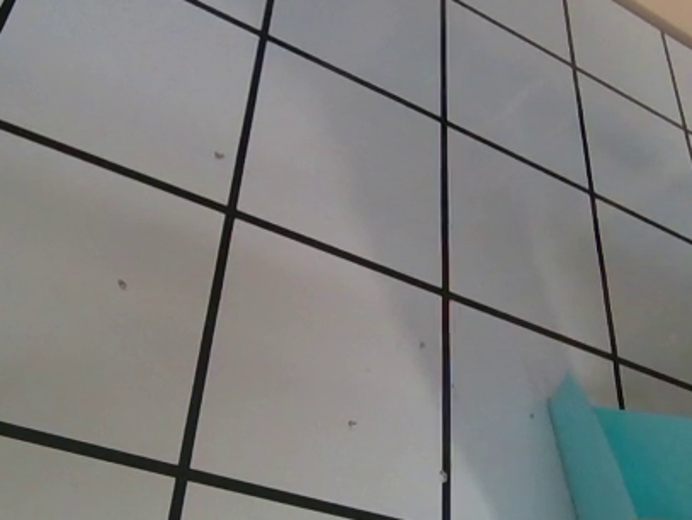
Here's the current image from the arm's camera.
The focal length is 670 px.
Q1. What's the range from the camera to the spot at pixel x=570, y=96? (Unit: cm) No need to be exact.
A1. 42

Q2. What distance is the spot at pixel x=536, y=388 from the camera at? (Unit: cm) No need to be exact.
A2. 29

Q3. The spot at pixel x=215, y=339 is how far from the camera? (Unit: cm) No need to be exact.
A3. 22

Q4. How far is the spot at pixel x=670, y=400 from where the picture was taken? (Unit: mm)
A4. 340

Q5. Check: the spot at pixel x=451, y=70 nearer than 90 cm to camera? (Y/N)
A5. Y.

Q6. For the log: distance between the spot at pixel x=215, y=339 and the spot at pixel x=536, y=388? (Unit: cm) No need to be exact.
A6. 15

